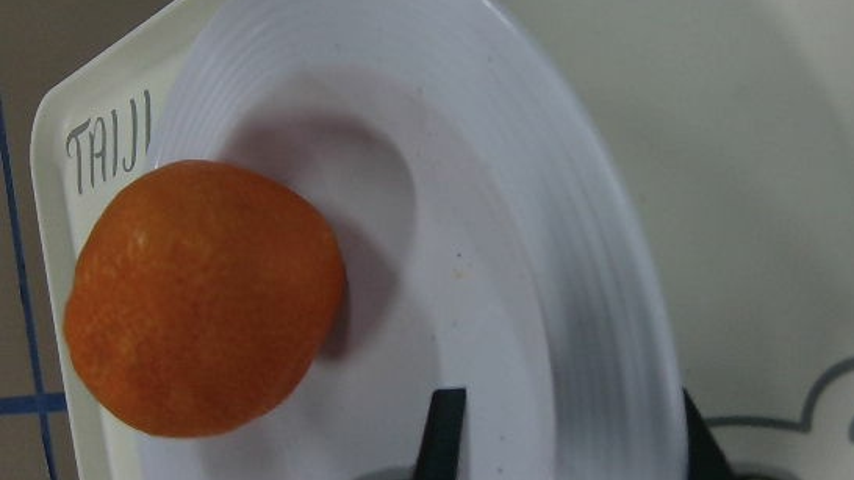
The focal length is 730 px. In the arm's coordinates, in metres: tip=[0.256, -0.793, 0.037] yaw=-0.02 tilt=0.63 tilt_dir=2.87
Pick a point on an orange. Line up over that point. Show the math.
Orange: pixel (207, 297)
Going straight down, the gripper lands at: (618, 399)
Offset right in the image ≈ -0.084 m
Offset up in the image ≈ 0.028 m
Image right, in the arm's axes = (cos(yaw), sin(yaw)) = (cos(-0.02), sin(-0.02)) = (1.000, -0.020)
Image up, in the arm's axes = (-sin(yaw), cos(yaw)) = (0.020, 1.000)
Move = offset right × image right + offset up × image up = -0.084 × (1.000, -0.020) + 0.028 × (0.020, 1.000) = (-0.083, 0.030) m
Target = tip + move = (0.256, -0.793) + (-0.083, 0.030) = (0.173, -0.763) m
Distance to move = √((-0.083)² + 0.030²) = 0.088 m
Lined up before the move (within 0.02 m)? 0.088 ≥ 0.02, so no
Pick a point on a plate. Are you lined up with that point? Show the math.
Plate: pixel (360, 75)
Going straight down, the gripper lands at: (618, 399)
Offset right in the image ≈ -0.053 m
Offset up in the image ≈ 0.084 m
Image right, in the arm's axes = (cos(yaw), sin(yaw)) = (cos(-0.02), sin(-0.02)) = (1.000, -0.020)
Image up, in the arm's axes = (-sin(yaw), cos(yaw)) = (0.020, 1.000)
Move = offset right × image right + offset up × image up = -0.053 × (1.000, -0.020) + 0.084 × (0.020, 1.000) = (-0.051, 0.085) m
Target = tip + move = (0.256, -0.793) + (-0.051, 0.085) = (0.205, -0.708) m
Distance to move = √((-0.051)² + 0.085²) = 0.099 m
Lined up (within 0.02 m)? 0.099 ≥ 0.02, so no
